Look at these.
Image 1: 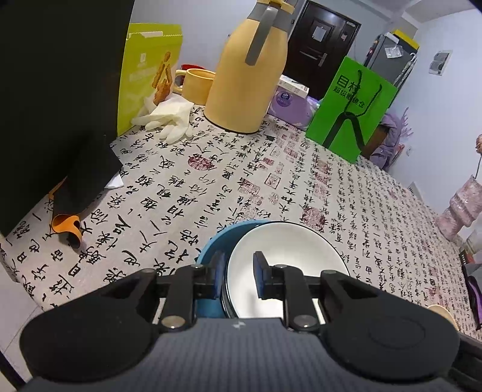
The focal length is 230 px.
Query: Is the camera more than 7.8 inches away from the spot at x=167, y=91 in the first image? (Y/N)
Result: Y.
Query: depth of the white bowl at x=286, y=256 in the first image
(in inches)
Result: 7.9
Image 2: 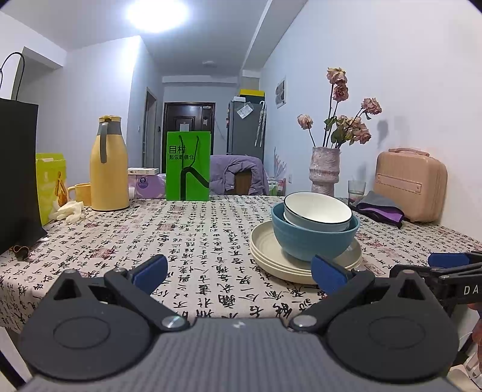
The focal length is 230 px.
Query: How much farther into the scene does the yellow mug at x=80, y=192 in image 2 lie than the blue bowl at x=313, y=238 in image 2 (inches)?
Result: 15.4
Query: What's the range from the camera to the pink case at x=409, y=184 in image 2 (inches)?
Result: 25.1
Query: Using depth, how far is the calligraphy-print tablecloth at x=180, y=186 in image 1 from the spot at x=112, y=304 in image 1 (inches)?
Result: 10.6
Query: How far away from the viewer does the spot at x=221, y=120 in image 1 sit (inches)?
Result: 18.8
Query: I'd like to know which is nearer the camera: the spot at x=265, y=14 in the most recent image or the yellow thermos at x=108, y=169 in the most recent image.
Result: yellow thermos at x=108, y=169 in the most recent image
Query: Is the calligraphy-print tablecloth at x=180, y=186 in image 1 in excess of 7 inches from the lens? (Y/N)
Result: Y.
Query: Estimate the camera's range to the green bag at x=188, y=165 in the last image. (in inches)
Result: 33.9
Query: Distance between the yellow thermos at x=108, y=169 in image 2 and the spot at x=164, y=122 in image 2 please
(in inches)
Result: 190.2
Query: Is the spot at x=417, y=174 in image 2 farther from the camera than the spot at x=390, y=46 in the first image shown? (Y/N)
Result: N.
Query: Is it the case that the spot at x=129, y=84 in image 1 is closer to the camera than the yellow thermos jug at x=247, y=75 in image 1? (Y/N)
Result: Y.
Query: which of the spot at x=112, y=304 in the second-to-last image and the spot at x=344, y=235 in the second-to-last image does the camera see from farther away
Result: spot at x=344, y=235 in the second-to-last image
